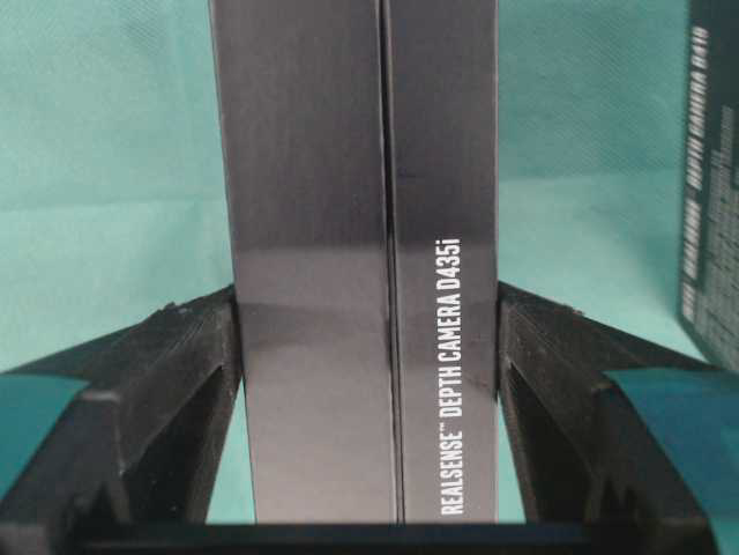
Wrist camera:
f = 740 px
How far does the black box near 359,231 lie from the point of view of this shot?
14.1 centimeters
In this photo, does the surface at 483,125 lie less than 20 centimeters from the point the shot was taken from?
Yep
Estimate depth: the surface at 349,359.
14.7 centimeters
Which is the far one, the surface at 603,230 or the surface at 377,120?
The surface at 603,230
